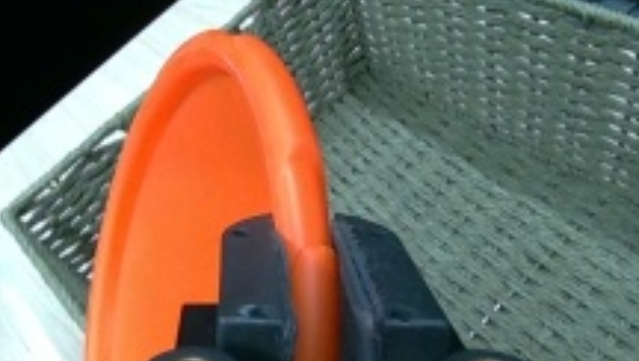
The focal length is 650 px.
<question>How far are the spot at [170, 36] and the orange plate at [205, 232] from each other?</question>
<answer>42.4 cm</answer>
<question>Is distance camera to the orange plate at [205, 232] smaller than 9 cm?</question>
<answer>no</answer>
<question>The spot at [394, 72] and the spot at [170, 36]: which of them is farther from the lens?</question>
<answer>I'd go with the spot at [170, 36].</answer>
